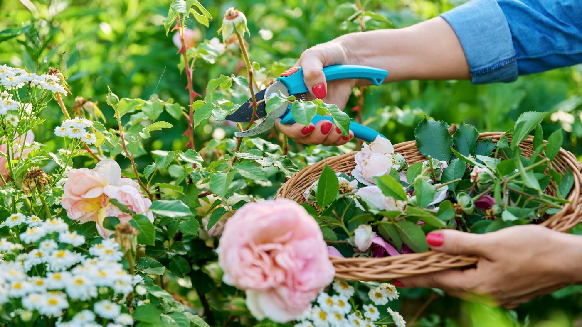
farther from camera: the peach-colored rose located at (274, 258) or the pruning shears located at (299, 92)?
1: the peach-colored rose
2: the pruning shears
2
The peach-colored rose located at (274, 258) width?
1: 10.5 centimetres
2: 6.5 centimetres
1
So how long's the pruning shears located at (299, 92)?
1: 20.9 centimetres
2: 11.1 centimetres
1
